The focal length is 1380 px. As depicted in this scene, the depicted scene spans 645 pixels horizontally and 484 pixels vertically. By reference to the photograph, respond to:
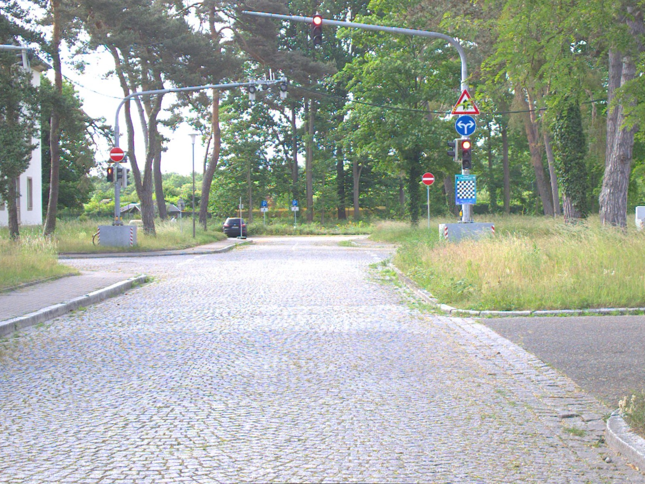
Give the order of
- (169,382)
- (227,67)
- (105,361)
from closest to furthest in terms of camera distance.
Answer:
(169,382) < (105,361) < (227,67)

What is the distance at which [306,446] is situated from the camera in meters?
8.91

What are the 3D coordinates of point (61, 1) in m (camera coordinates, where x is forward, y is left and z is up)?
(56.57, 10.72, 9.79)

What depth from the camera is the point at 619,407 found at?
11016 millimetres

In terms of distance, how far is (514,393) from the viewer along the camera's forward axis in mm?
11941

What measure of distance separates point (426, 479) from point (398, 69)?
60067mm

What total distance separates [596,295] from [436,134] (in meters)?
47.0

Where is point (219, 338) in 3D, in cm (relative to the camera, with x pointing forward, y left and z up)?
(1636, 123, -113)

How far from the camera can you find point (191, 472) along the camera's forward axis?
26.4ft

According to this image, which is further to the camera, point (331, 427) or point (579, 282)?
point (579, 282)

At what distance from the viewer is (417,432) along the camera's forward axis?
31.3 feet

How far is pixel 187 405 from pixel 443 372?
3255mm

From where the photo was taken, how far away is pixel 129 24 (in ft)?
193

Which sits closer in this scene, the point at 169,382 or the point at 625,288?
the point at 169,382

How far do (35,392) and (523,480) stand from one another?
5378 mm

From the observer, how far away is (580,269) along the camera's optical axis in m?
22.1

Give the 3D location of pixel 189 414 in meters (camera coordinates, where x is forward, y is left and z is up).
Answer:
(10.15, 0.98, -1.26)

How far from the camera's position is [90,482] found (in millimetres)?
7678

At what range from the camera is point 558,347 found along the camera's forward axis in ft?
50.1

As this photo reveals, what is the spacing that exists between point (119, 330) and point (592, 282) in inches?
303

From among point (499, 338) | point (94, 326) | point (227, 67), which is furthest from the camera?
point (227, 67)

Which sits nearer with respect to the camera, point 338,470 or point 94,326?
point 338,470

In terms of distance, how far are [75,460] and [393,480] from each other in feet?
6.50
